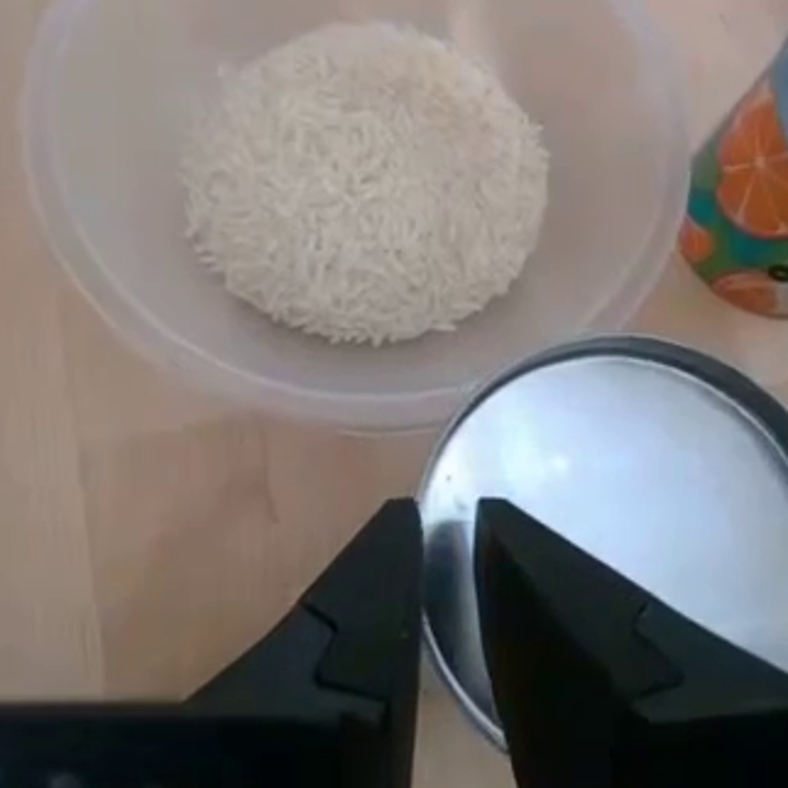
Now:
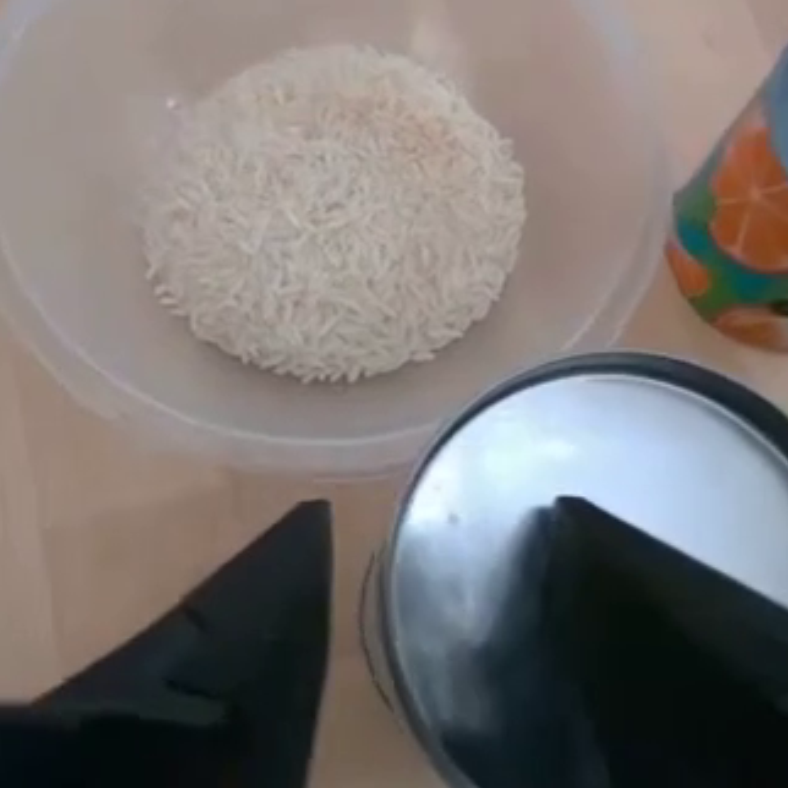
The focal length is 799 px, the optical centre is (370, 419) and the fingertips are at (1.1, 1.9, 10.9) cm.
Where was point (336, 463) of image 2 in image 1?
[363, 418]
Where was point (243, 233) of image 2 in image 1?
[280, 197]
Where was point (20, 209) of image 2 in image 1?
[77, 161]
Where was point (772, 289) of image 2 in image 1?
[769, 254]
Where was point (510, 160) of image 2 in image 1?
[537, 145]
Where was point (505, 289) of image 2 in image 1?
[525, 268]
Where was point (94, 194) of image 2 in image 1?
[142, 152]
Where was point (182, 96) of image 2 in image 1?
[229, 64]
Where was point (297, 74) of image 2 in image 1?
[339, 49]
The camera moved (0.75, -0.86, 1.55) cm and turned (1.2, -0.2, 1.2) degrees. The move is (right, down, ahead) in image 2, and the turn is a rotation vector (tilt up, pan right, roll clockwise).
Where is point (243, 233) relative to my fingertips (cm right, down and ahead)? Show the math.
In image 1: (280, 197)
Lens distortion: small
With the camera's turn undone = (280, 197) rotated by (-1.2, 0.2, -1.2) degrees = (279, 217)
Shift in x = 279 - 243 = 36 px
Pixels from centre = 279 - 370 = -91 px
Depth = (focal length * move right - pixels from centre * move ahead) / shift = (799 * 0.75 - (-91) * 1.55) / 36 = (599.25 - (-141.05)) / 36 = 740.3 / 36 = 20.6 cm
Right of the camera = (x - centre x) * depth / focal length = (243 - 370) * 20.6 / 799 = -3.3 cm
Down from the camera = (y - centre y) * depth / focal length = (233 - 419) * 20.6 / 799 = -4.8 cm
From the fingertips = (right, down, depth) - fingertips = (-3.3, -4.8, 20.6) - (1.1, 1.9, 10.9) = (-4.4, -6.7, 9.7) cm
Between the fingers? no
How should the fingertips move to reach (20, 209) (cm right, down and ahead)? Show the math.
In image 1: (77, 161)
Lens distortion: small
With the camera's turn undone = (77, 161) rotated by (-1.2, 0.2, -1.2) degrees = (77, 186)
Shift in x = 77 - 20 = 57 px
Pixels from centre = 77 - 370 = -293 px
Depth = (focal length * move right - pixels from centre * move ahead) / shift = (799 * 0.75 - (-293) * 1.55) / 57 = (599.25 - (-454.15)) / 57 = 1053.4 / 57 = 18.5 cm
Right of the camera = (x - centre x) * depth / focal length = (20 - 370) * 18.5 / 799 = -8.1 cm
Down from the camera = (y - centre y) * depth / focal length = (209 - 419) * 18.5 / 799 = -4.9 cm
From the fingertips = (right, down, depth) - fingertips = (-8.1, -4.9, 18.5) - (1.1, 1.9, 10.9) = (-9.2, -6.8, 7.6) cm
Between the fingers? no
